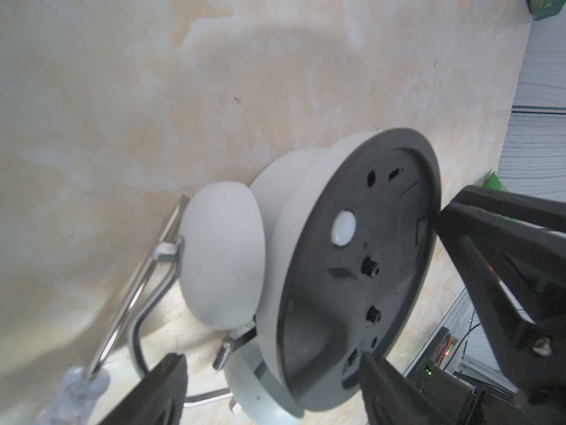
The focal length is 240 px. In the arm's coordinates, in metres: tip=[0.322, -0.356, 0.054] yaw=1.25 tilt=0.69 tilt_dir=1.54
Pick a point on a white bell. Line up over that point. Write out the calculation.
White bell: pixel (224, 253)
Spot straight below the gripper: (265, 357)
Offset right in the image: about -0.017 m
Offset up in the image: about 0.047 m
Image right, in the arm's axes = (cos(yaw), sin(yaw)) = (cos(1.25), sin(1.25)) = (0.315, 0.949)
Image up, in the arm's axes = (-sin(yaw), cos(yaw)) = (-0.949, 0.315)
Move = offset right * image right + offset up * image up = -0.017 * (0.315, 0.949) + 0.047 * (-0.949, 0.315) = (-0.050, -0.001) m
Target = tip + move = (0.322, -0.356) + (-0.050, -0.001) = (0.272, -0.357) m
Length of the move = sqrt((-0.050)^2 + (-0.001)^2) = 0.050 m
Lined up already (within 0.02 m)? 0.050 >= 0.02, so no
